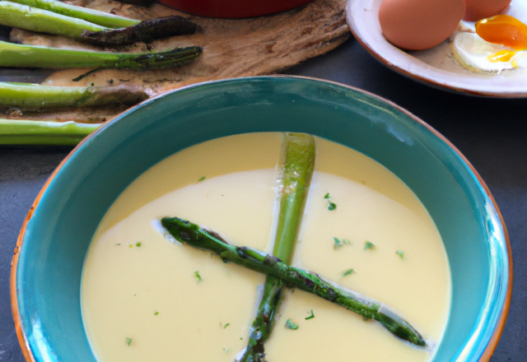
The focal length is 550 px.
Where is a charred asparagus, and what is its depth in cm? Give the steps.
Pixel: (292, 276)
Opposite edges: (161, 220), (426, 343)
Size in the image = √((426 - 161)² + (343 - 220)²) = 292 px
Real size ≈ 13.0 cm
Distance from the camera = focal length · real size / size in the image = 550 · 13.0 / 292 = 24.5 cm
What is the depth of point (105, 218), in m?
0.266
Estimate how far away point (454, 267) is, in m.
0.249
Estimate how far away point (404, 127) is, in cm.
25.6
